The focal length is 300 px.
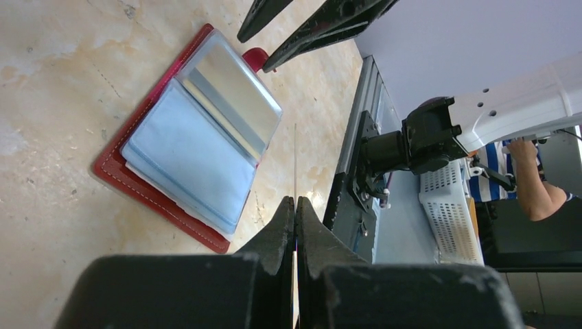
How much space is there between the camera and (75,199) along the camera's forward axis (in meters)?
0.145

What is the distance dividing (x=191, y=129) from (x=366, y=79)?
19.65 inches

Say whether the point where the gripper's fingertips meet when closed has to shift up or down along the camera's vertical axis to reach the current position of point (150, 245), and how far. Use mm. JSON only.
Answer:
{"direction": "down", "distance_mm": 28}

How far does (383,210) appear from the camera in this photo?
0.529m

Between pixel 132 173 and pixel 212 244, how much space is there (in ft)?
0.236

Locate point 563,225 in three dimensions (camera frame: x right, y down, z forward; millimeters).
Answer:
(3429, 777, 3761)

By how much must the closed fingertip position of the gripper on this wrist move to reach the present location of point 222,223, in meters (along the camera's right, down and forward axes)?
(-0.052, 0.022, 0.058)

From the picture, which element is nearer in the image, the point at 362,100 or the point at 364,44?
the point at 362,100

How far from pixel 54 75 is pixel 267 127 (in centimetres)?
15.4

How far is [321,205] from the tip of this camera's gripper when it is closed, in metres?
0.208

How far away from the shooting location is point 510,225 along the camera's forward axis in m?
3.995

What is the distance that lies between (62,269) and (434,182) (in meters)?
0.794

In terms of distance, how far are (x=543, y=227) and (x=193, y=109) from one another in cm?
497.7

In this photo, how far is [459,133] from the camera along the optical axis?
37.5 centimetres

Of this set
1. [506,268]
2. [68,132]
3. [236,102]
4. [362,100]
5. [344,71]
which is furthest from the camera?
[506,268]

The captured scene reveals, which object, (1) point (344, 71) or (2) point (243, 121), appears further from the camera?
(1) point (344, 71)

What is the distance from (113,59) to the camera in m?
0.175

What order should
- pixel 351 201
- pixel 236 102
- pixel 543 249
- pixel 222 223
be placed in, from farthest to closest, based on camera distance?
pixel 543 249 > pixel 351 201 > pixel 236 102 > pixel 222 223

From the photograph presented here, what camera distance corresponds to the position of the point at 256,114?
25.8cm

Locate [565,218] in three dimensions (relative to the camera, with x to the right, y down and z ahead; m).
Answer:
(3.482, 0.694, 3.790)

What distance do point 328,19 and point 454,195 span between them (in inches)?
26.39

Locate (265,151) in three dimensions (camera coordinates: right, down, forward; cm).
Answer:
(-2.7, -1.2, 26.2)

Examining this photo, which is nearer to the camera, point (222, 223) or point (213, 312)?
point (213, 312)

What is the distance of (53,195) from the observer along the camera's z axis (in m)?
0.138

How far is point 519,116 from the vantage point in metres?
0.343

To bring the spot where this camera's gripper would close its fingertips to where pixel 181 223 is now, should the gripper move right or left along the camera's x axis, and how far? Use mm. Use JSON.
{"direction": "left", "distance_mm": 72}

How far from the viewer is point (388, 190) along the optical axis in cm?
56.4
